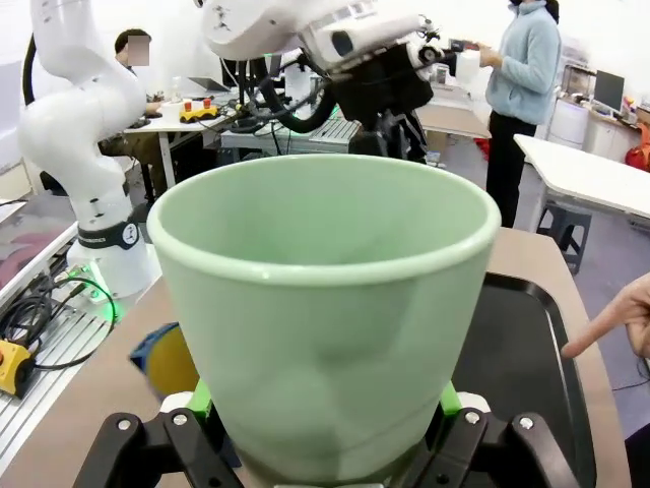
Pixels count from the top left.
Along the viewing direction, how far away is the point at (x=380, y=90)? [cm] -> 30.9 cm.
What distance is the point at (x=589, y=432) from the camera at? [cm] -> 26.3 cm.
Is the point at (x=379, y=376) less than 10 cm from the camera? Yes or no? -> Yes.
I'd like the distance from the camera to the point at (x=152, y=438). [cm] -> 8.3 cm.
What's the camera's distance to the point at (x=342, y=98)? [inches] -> 12.8 in.
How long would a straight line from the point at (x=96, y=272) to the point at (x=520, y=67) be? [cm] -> 169.3 cm.
